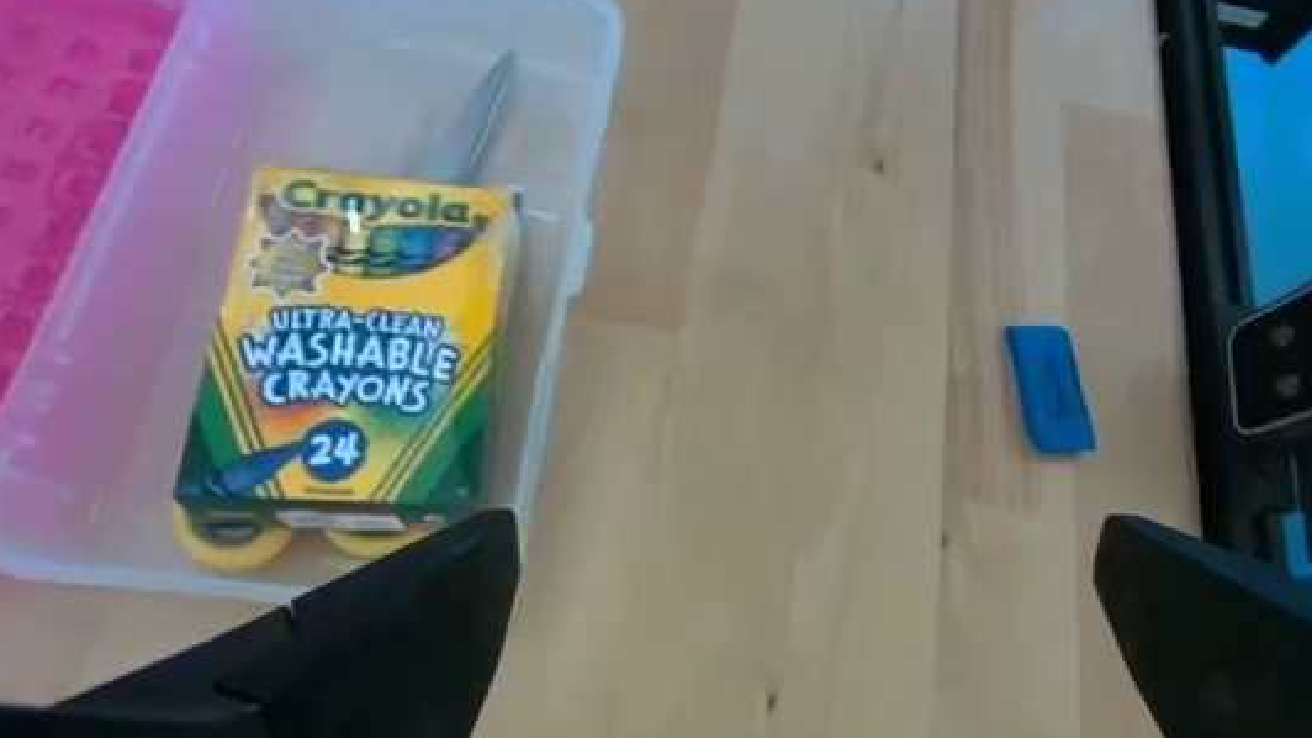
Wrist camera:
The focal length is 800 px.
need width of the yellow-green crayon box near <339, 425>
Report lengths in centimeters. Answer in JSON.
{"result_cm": 7.3}
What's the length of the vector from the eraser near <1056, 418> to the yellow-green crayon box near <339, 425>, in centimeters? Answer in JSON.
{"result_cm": 22.5}
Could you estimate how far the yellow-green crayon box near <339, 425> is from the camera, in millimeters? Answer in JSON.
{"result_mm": 202}
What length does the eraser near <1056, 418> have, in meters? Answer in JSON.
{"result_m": 0.048}
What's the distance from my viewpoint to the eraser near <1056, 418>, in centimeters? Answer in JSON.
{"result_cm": 27.6}
